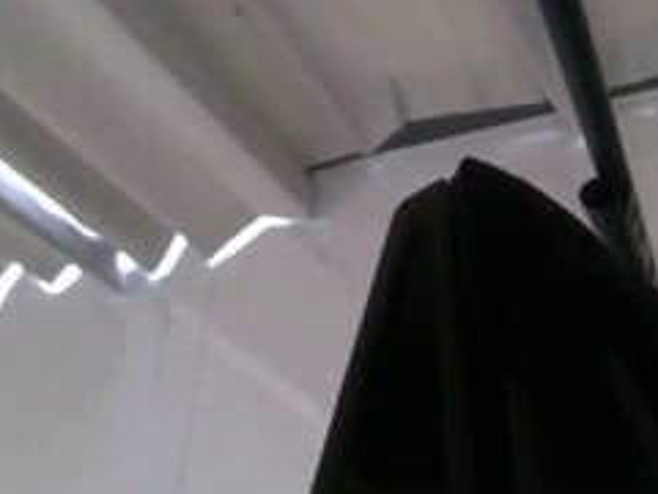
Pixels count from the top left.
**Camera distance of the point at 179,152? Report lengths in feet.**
5.0

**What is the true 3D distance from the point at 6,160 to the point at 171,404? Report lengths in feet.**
1.6

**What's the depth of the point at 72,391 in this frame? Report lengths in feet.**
5.6

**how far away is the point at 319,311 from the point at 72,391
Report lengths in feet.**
1.7

